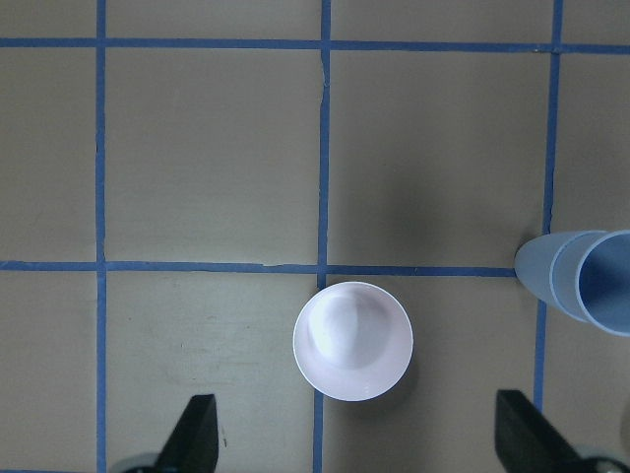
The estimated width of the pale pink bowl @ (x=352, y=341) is 11.8 centimeters.
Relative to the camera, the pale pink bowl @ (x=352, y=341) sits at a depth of 48.5 centimeters.
